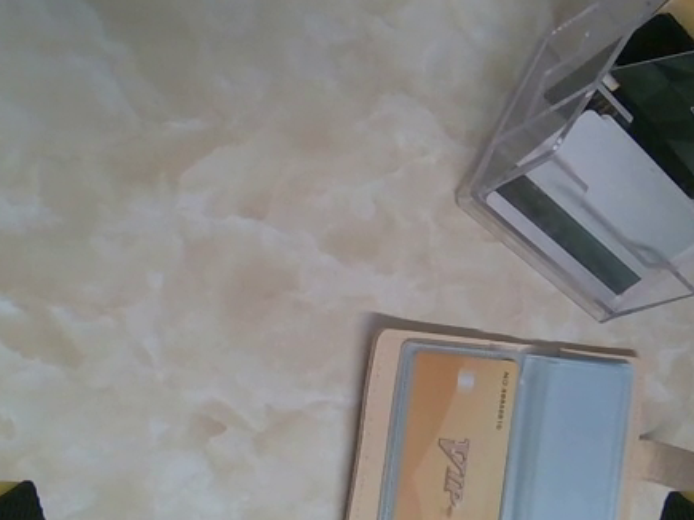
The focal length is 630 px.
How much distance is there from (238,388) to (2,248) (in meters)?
0.092

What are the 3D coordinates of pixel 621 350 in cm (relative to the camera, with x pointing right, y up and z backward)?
(13.9, -4.6, -31.5)

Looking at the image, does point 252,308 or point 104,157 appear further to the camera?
point 252,308

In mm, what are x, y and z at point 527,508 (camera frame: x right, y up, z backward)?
(81, -111, -276)

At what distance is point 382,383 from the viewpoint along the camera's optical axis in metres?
0.251

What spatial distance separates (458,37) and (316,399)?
16.5 centimetres

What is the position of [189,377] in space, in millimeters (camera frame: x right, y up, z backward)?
(-56, -42, -222)

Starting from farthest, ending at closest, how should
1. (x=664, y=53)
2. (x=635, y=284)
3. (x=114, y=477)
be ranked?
(x=635, y=284) → (x=664, y=53) → (x=114, y=477)

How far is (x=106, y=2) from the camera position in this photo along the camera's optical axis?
0.698 ft

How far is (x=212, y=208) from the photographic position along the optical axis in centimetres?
22.7

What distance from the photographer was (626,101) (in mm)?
257

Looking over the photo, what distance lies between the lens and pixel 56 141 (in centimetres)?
20.5

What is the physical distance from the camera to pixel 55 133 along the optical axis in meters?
0.205

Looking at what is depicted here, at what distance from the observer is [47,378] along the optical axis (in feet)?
0.661

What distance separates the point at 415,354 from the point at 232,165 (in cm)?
10.4

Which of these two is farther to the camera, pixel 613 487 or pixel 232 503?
pixel 613 487

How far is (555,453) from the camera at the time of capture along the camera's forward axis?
0.284 metres

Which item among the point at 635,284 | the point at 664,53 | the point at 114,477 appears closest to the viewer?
the point at 114,477

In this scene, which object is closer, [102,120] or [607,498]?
[102,120]

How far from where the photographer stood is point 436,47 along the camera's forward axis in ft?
0.884

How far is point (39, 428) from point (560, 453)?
0.219 meters

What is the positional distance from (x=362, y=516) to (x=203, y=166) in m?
0.149

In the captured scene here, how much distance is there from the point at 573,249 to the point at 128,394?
0.639 ft
